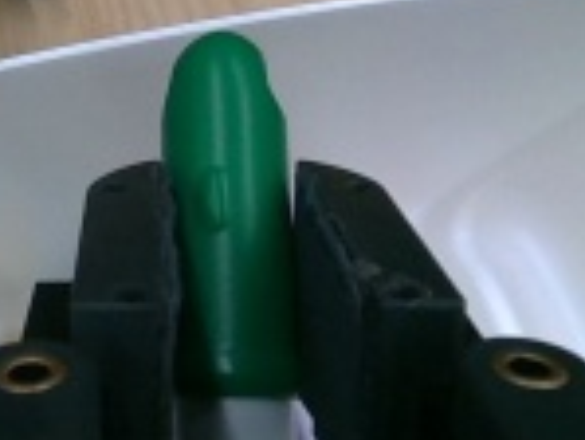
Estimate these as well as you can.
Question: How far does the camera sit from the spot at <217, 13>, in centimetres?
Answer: about 36.4 centimeters

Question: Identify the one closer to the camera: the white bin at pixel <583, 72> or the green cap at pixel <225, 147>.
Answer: the green cap

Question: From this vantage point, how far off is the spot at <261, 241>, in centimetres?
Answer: about 10.3 centimeters

